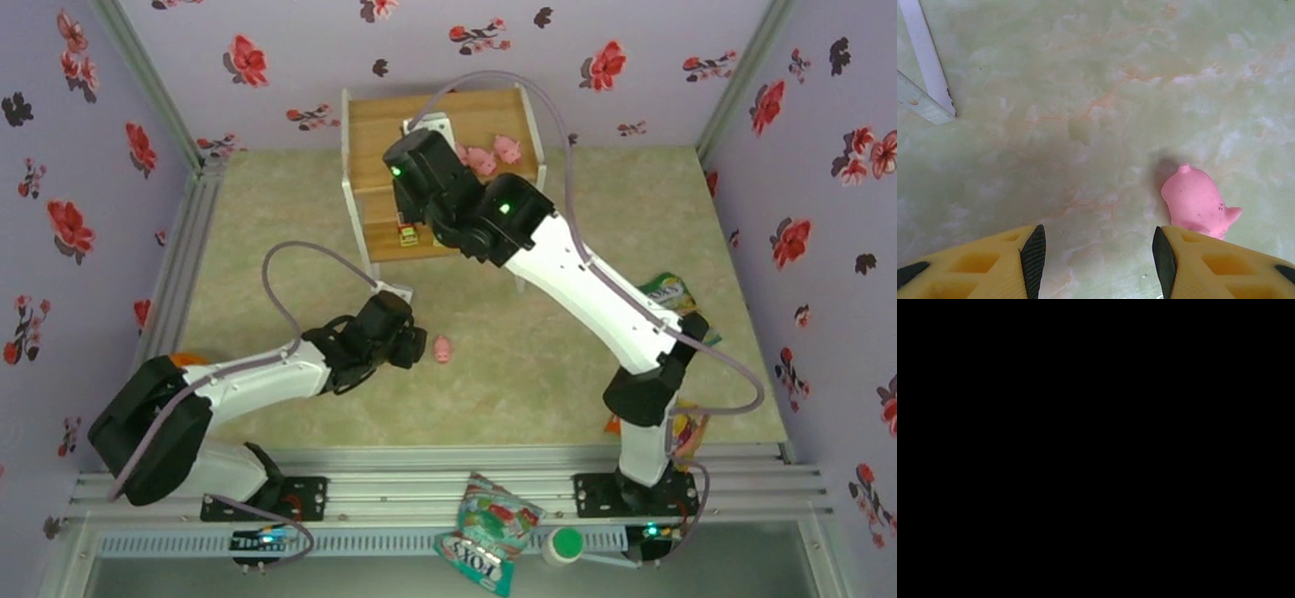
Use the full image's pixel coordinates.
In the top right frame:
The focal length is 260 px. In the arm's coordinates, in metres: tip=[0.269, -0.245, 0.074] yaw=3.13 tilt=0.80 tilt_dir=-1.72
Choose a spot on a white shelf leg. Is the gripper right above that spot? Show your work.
White shelf leg: pixel (924, 57)
Where the gripper would land: (1086, 219)
Offset right in the picture ≈ -0.107 m
Offset up in the picture ≈ 0.097 m
Picture right, in the arm's axes = (cos(yaw), sin(yaw)) = (cos(3.13), sin(3.13)) = (-1.000, 0.012)
Picture up, in the arm's axes = (-sin(yaw), cos(yaw)) = (-0.012, -1.000)
Move = offset right × picture right + offset up × picture up = -0.107 × (-1.000, 0.012) + 0.097 × (-0.012, -1.000) = (0.106, -0.098) m
New position = tip + move = (0.269, -0.245) + (0.106, -0.098) = (0.375, -0.343) m
Distance to move = √(0.106² + (-0.098)²) = 0.144 m
Lined up (within 0.02 m)? 0.144 ≥ 0.02, so no
